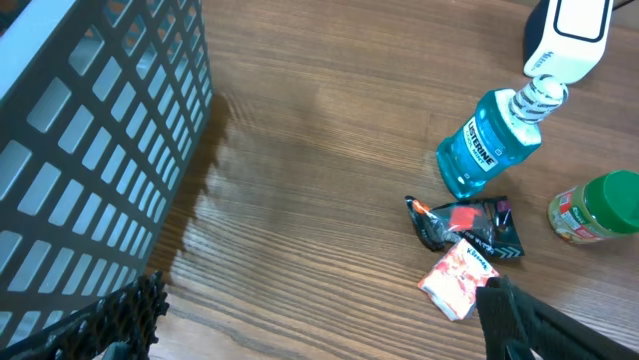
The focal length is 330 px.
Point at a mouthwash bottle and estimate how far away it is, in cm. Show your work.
Pixel: (493, 143)
Endpoints: (478, 104), (525, 158)
Size in pixels = sqrt((525 - 478)**2 + (158 - 104)**2) = 72 px
True size ~ 7.0 cm
Depth = focal length * true size / size in pixels = 330 * 7.0 / 72 = 32.1 cm
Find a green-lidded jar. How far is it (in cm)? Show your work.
Pixel: (593, 211)
Endpoints: (590, 182), (602, 239)
Size in pixels = sqrt((602 - 590)**2 + (239 - 182)**2) = 58 px
True size ~ 6.4 cm
Depth = focal length * true size / size in pixels = 330 * 6.4 / 58 = 36.4 cm
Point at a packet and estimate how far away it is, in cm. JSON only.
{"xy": [475, 220], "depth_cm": 37.7}
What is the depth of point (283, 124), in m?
0.437
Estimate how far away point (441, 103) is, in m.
0.472
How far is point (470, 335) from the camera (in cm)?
35.1
